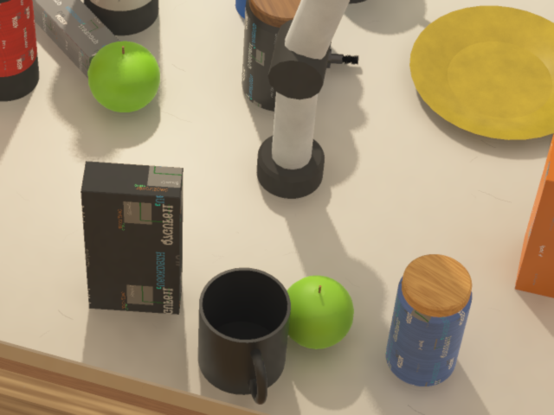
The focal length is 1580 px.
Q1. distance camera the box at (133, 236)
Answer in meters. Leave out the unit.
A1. 1.50

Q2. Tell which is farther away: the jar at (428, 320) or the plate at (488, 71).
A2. plate

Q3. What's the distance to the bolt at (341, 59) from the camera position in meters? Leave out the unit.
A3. 1.81

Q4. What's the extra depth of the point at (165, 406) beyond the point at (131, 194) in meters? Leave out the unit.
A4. 1.00

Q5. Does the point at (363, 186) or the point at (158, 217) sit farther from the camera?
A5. point at (363, 186)

